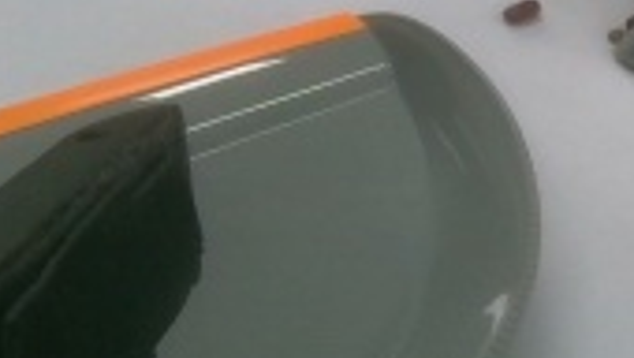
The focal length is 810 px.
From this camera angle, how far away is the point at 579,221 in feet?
0.712

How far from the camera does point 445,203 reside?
220 mm

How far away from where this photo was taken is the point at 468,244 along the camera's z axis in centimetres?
21.1

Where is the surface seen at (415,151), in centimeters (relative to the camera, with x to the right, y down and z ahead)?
(2.9, -0.8, 23.3)

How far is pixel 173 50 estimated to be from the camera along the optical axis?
0.856 ft

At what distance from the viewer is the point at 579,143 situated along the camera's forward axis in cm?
23.6

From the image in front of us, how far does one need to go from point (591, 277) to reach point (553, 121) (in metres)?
0.058

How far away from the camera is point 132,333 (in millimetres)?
82

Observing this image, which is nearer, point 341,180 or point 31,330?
point 31,330

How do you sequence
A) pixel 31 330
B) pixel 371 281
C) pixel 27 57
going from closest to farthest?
pixel 31 330, pixel 371 281, pixel 27 57

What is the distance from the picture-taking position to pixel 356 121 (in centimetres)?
24.0

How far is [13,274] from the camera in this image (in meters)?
0.067

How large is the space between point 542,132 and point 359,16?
0.074 metres

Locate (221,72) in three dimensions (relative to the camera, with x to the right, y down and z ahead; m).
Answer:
(-0.027, -0.032, 0.250)

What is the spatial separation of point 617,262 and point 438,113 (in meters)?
0.067

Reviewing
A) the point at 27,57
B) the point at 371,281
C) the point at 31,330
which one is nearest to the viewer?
the point at 31,330

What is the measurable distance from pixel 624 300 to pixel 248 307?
9.3 cm

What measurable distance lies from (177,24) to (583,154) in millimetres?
136

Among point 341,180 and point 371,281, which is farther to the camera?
point 341,180

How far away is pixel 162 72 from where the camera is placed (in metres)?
0.251

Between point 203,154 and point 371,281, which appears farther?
point 203,154

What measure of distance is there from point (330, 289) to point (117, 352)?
125 millimetres

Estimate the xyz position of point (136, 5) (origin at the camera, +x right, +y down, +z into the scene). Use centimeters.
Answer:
(-5.8, -5.8, 27.8)
